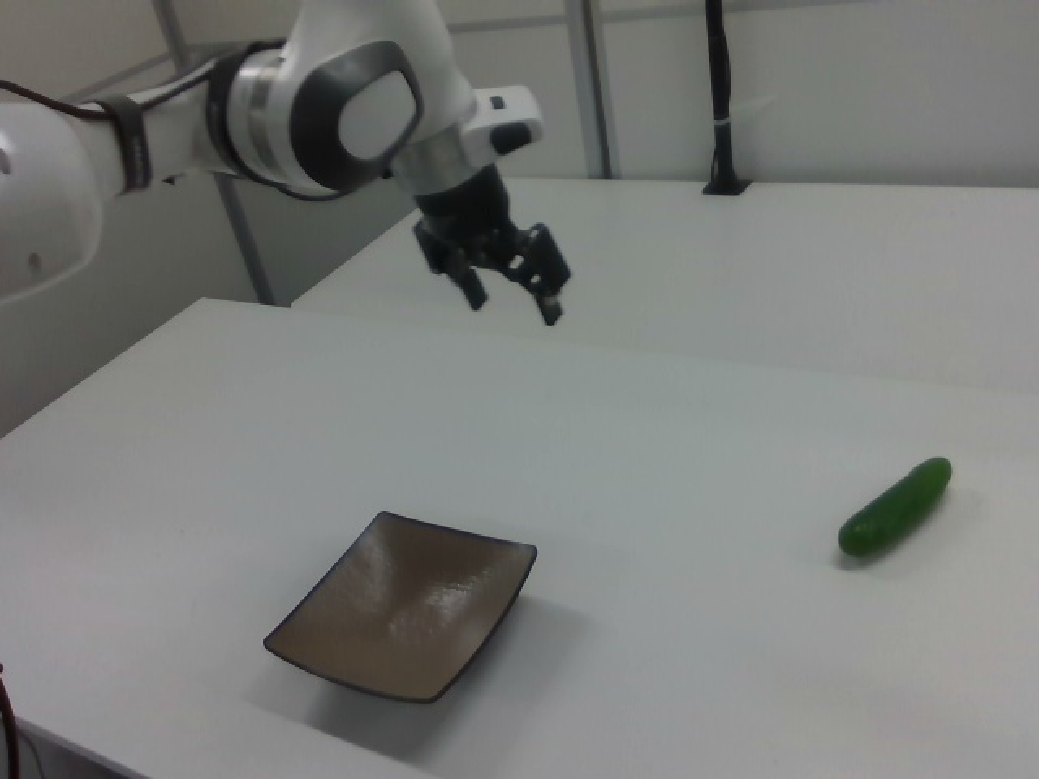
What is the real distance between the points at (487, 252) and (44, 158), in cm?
39.3
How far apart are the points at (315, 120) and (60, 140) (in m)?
0.170
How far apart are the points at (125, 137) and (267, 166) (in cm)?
9.5
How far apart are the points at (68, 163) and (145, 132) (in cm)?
15.6
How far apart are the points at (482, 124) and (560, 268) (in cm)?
14.8
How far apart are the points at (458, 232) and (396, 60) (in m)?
0.167
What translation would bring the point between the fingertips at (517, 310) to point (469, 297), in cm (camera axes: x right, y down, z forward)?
-4.5, -1.3, 1.1
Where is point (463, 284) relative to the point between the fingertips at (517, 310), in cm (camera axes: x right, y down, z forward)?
-5.0, -2.4, 0.0
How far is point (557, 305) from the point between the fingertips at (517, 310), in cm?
5.9
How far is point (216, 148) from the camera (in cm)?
72.8
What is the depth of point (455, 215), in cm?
80.7
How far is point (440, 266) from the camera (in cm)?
92.5
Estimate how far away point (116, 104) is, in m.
0.676
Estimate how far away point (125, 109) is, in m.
0.677
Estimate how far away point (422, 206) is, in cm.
81.7
